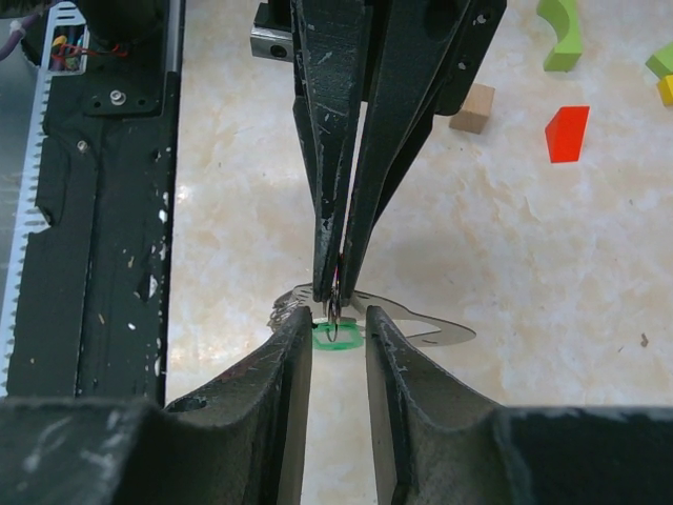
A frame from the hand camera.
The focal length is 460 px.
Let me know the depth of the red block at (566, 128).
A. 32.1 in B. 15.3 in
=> B.
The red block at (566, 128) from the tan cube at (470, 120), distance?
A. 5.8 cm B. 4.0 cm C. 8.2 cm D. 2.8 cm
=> C.
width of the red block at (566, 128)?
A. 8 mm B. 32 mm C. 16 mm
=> B.
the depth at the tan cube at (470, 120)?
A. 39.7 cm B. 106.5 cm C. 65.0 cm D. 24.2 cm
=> A.
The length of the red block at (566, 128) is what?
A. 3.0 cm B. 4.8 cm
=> B.
